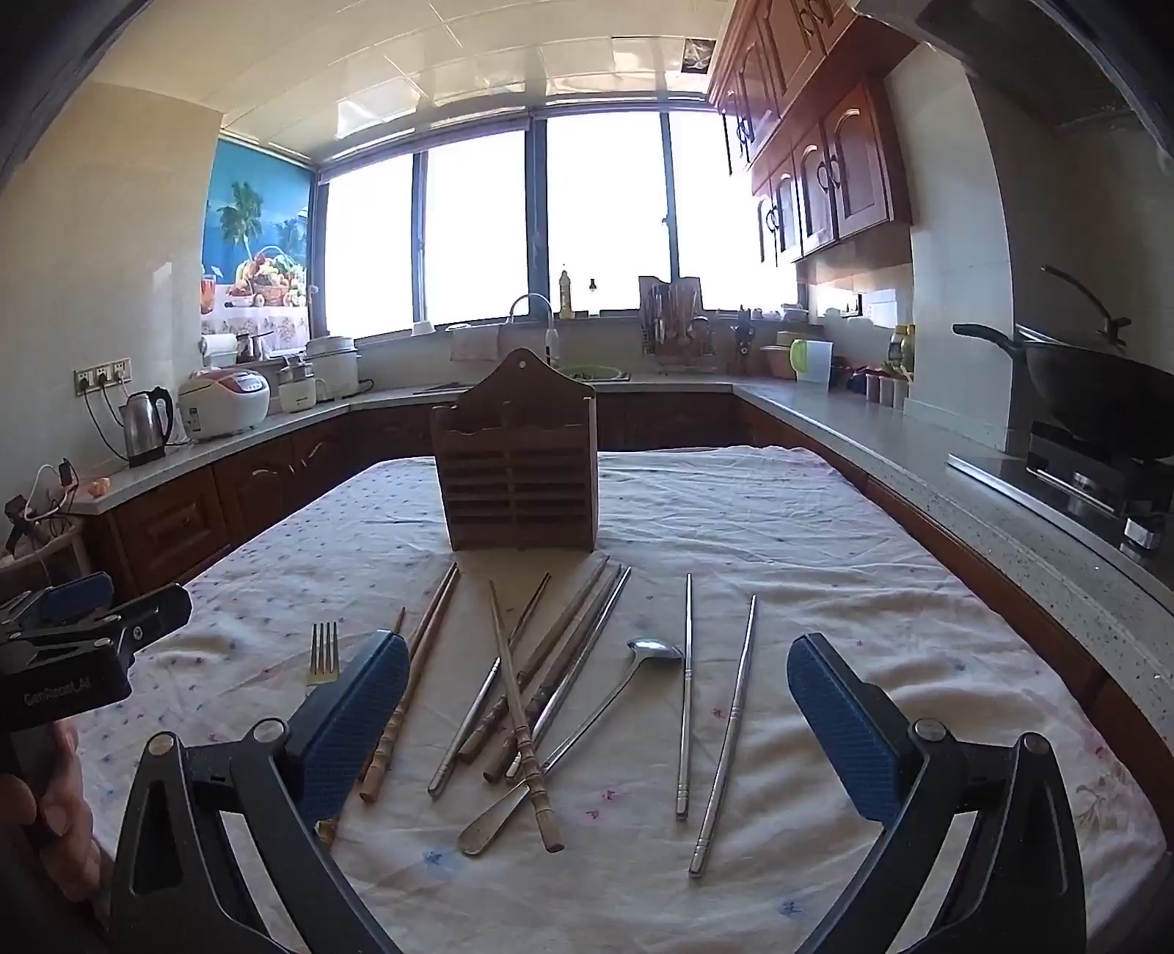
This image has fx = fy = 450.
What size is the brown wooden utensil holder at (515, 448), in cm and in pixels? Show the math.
Actual size ≈ 19.3 cm
Edges: (514, 351), (514, 547)
Apparent size = 547 - 351 = 196 px
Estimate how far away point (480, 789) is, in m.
0.174
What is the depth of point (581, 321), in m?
1.890
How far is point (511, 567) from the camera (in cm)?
38.9
